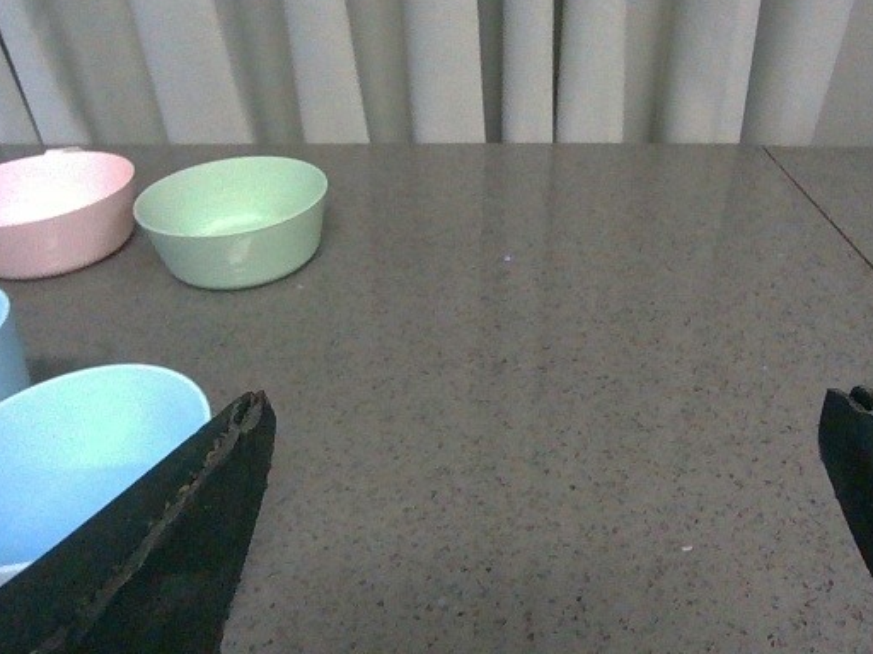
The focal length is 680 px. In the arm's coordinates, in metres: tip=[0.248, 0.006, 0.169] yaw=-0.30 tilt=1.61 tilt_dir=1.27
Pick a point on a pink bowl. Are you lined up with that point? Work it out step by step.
Pink bowl: at (26, 237)
Spot straight below the gripper: below the picture
Gap right in the picture: about -0.280 m
Gap up in the picture: about 0.282 m
Picture right, in the arm's axes = (cos(yaw), sin(yaw)) = (cos(-0.30), sin(-0.30)) = (0.955, -0.296)
Picture up, in the arm's axes = (-sin(yaw), cos(yaw)) = (0.296, 0.955)
Move = gap right * picture right + gap up * picture up = -0.280 * (0.955, -0.296) + 0.282 * (0.296, 0.955) = (-0.184, 0.352) m
Goal = tip + move = (0.248, 0.006) + (-0.184, 0.352) = (0.064, 0.358) m
Distance to move = sqrt((-0.184)^2 + 0.352^2) = 0.397 m
Lined up (within 0.02 m)? 0.397 >= 0.02, so no
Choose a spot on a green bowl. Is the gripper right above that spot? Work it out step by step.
Green bowl: at (202, 218)
Spot straight below the gripper: below the picture
Gap right in the picture: about -0.203 m
Gap up in the picture: about 0.351 m
Picture right, in the arm's axes = (cos(yaw), sin(yaw)) = (cos(-0.30), sin(-0.30)) = (0.955, -0.296)
Picture up, in the arm's axes = (-sin(yaw), cos(yaw)) = (0.296, 0.955)
Move = gap right * picture right + gap up * picture up = -0.203 * (0.955, -0.296) + 0.351 * (0.296, 0.955) = (-0.090, 0.395) m
Goal = tip + move = (0.248, 0.006) + (-0.090, 0.395) = (0.158, 0.401) m
Distance to move = sqrt((-0.090)^2 + 0.395^2) = 0.405 m
Lined up (within 0.02 m)? 0.405 >= 0.02, so no
